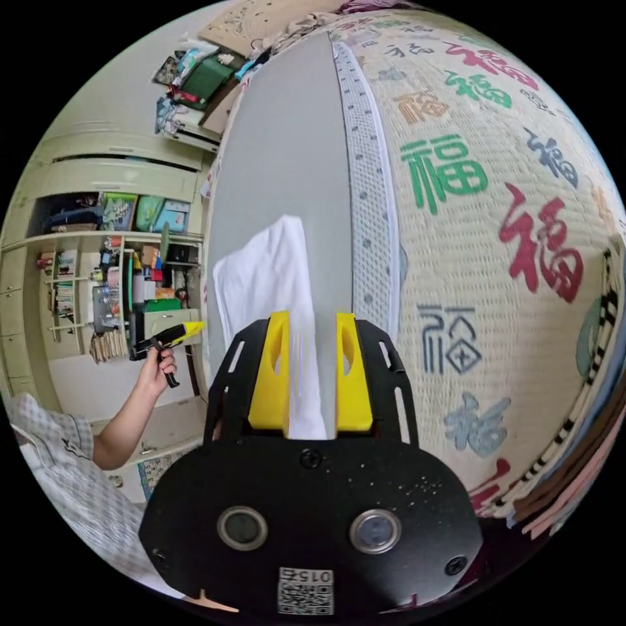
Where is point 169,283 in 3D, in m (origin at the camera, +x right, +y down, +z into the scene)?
(-1.969, -0.497, 2.012)

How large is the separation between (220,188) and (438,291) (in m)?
0.593

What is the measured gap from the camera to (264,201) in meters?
0.302

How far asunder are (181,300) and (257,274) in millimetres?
2643

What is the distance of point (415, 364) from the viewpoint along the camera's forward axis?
191 mm

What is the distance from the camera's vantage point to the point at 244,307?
0.362 metres

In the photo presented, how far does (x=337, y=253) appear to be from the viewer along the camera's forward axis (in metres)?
0.228

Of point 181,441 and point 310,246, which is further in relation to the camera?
point 181,441

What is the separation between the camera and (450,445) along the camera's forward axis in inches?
6.38

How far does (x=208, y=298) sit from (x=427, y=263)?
0.530m

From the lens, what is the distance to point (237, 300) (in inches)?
14.88

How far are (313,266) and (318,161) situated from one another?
17.4cm

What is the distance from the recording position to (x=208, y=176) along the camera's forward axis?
1.291 meters

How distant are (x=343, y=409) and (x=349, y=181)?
26.2cm

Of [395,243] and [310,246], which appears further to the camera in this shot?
[310,246]

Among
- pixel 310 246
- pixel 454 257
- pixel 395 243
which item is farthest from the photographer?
pixel 310 246

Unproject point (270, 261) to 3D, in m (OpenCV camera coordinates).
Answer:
(-0.075, -0.100, 0.301)

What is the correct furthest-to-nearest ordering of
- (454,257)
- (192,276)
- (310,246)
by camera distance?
(192,276) > (310,246) > (454,257)

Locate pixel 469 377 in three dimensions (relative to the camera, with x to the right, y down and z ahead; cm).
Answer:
(16.8, 6.2, 15.1)

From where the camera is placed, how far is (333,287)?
237mm

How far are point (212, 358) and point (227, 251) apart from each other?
12.47 inches

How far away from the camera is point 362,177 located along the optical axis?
0.635 ft
